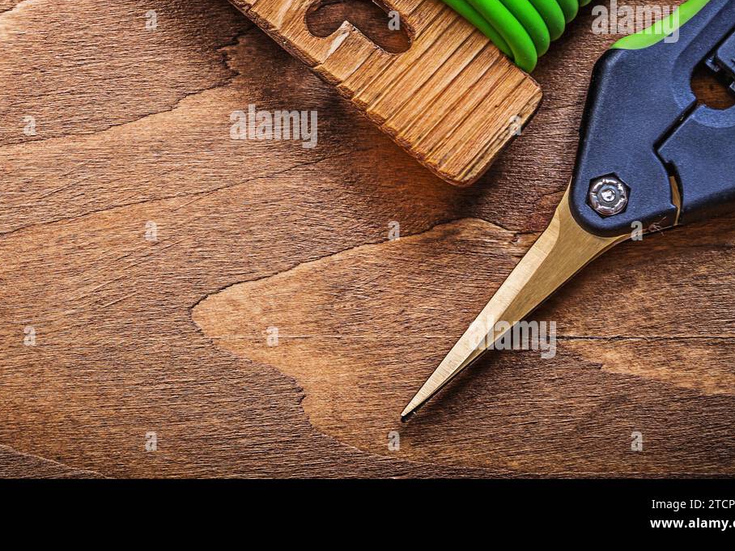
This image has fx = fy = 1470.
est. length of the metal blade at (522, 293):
4.5 cm
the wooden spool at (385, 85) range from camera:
25.7 cm
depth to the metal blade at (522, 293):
25.6 cm
